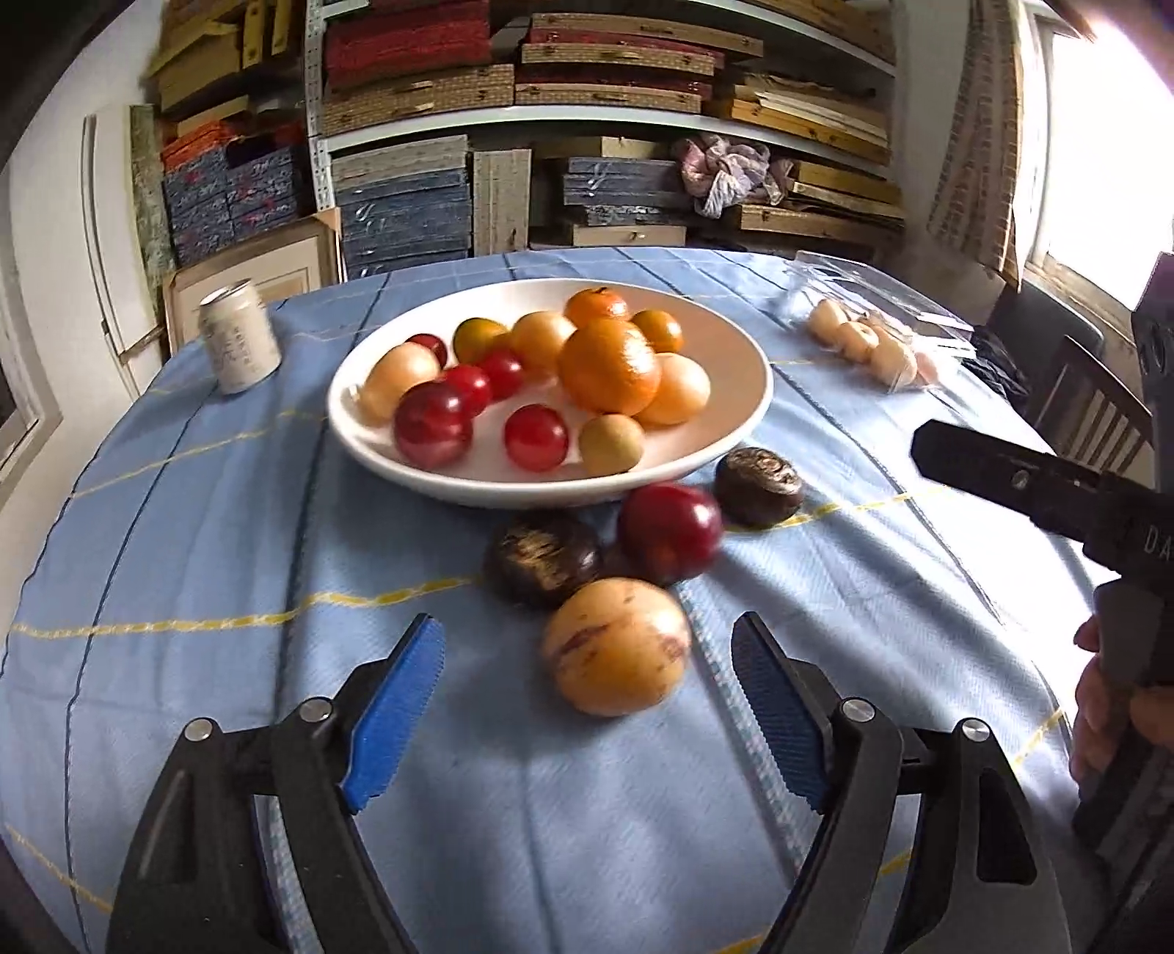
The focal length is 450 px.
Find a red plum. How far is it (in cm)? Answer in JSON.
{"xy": [670, 533], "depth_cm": 15.3}
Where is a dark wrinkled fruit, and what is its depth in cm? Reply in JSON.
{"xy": [541, 560], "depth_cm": 15.3}
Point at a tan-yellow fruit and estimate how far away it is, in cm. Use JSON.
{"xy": [615, 646], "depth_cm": 11.9}
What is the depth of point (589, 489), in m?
0.16
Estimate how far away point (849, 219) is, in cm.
109.5
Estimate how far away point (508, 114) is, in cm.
85.7
